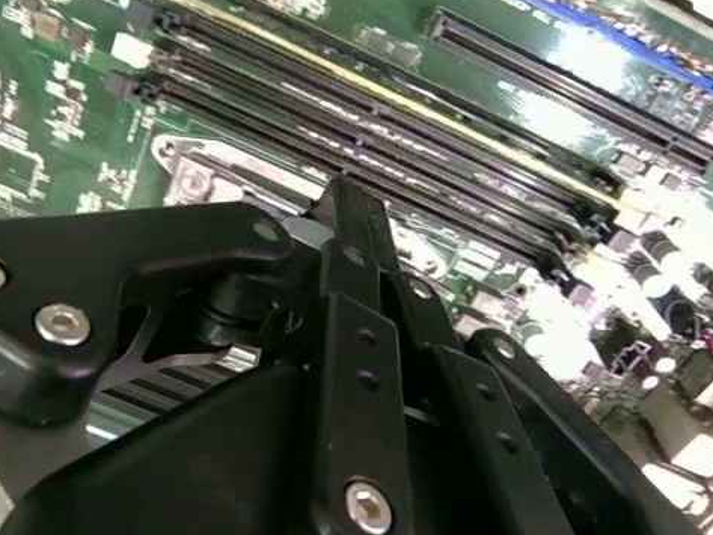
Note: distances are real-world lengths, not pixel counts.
Kindly provide the distance between the point at x=238, y=395 and the point at x=130, y=223.

~1.4 inches

What's the distance from my viewpoint to the point at x=484, y=26?

~6.6 inches

So how far away from us is the point at x=130, y=223 in this picture?

~3.7 inches

The point at x=407, y=222: more than 5.1 inches from the lens or not? Write 1 for yes and 0 for no.

1

Depth of the point at x=498, y=516 from the viewer?

~2.9 inches

The point at x=496, y=71 or the point at x=238, y=395: which one is nearer the camera?

The point at x=238, y=395

Distance between the point at x=380, y=121 and the point at x=498, y=516 please

~5.0 inches

More than 5.4 inches between the camera and the point at x=380, y=121? Write 1 for yes and 0 for no.

1

